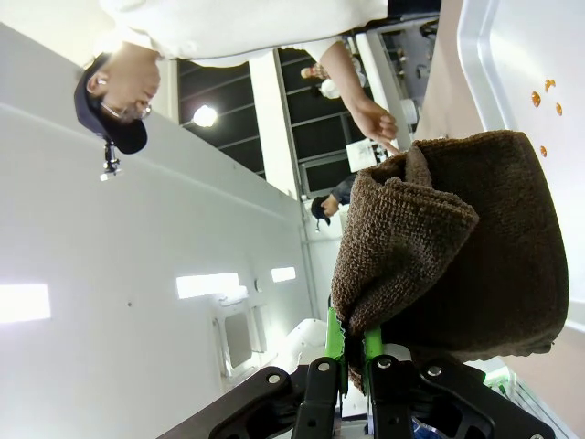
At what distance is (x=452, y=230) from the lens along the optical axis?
3.72 inches

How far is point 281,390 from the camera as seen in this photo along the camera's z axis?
3.60 inches

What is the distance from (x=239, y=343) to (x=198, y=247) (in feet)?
3.441

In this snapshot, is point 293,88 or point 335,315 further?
point 293,88

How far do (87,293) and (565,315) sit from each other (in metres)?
2.087

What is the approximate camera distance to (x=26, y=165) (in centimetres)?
142.7

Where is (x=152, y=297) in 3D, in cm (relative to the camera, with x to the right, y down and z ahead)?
(-96.9, 48.8, 222.7)

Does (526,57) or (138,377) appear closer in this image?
(526,57)

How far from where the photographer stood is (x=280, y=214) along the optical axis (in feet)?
17.087

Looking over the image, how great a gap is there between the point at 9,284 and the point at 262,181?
394.6cm

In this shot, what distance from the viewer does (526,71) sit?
9.65 inches

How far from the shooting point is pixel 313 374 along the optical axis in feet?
0.308

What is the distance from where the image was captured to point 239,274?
3536 millimetres

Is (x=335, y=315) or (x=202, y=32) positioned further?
(x=202, y=32)

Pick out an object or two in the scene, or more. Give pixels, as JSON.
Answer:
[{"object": "brown cloth", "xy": [457, 248]}]

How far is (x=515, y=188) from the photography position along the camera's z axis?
0.115m

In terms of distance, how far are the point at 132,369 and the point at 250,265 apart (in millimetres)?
2152

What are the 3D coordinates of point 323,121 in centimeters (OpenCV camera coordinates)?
(64.8, -197.1, 583.1)
